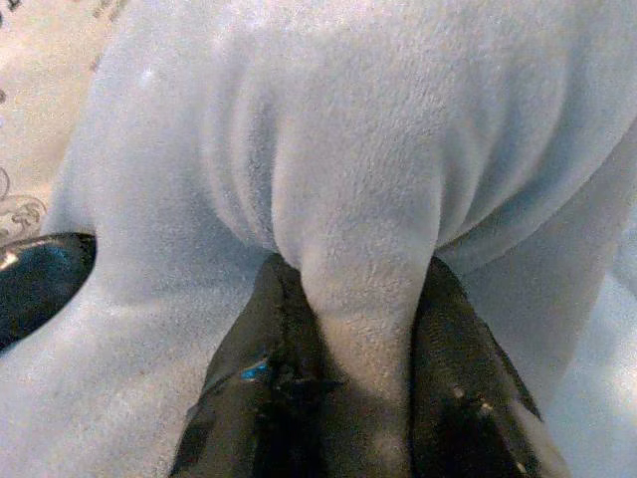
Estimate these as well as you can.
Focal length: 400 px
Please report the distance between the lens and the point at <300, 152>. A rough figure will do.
Around 69 mm.

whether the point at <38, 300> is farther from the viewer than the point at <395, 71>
yep

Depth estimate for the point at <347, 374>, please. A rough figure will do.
It's roughly 68 mm from the lens.

